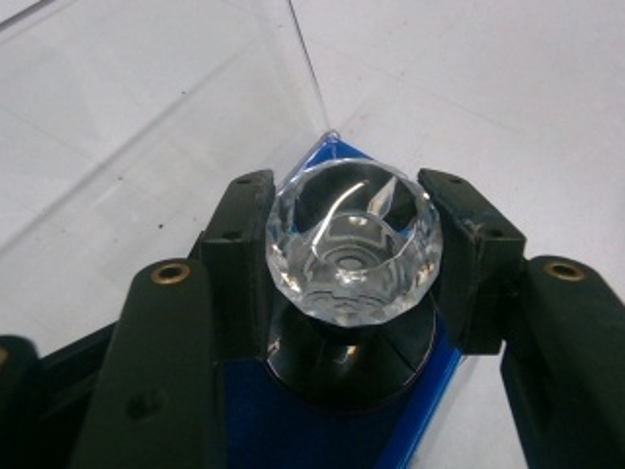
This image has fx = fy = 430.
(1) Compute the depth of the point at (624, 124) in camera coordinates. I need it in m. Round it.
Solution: Roughly 0.21 m
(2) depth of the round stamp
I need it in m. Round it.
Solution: Roughly 0.09 m
